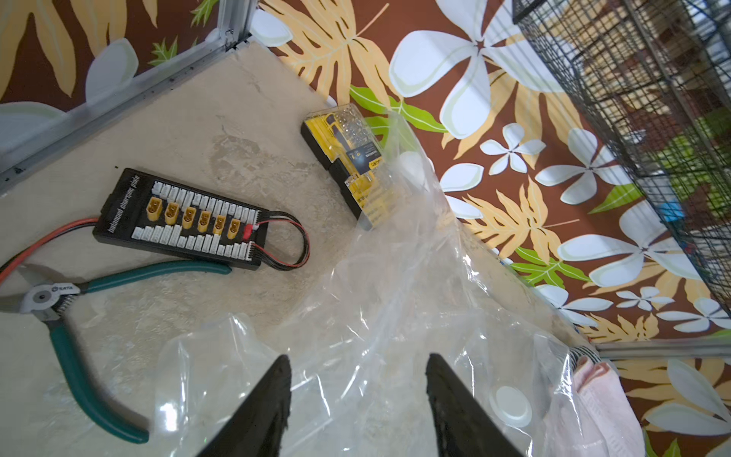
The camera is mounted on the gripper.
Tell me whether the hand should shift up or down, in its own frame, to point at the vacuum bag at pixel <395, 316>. Down.
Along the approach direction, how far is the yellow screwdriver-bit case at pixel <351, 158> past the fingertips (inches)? Approx. 12.8 in.
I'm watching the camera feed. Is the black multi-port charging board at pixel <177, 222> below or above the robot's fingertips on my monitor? Above.
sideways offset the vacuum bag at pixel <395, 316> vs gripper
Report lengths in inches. Right: 1.9 in.
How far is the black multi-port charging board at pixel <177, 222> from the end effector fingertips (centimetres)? Approx. 24.8 cm.
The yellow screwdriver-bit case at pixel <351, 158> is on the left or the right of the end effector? Left.
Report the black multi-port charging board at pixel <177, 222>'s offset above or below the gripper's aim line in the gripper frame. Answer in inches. Down: 0.9 in.
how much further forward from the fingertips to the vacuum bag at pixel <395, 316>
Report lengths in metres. Approx. 0.217 m.
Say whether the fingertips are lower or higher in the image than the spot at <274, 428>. Higher.
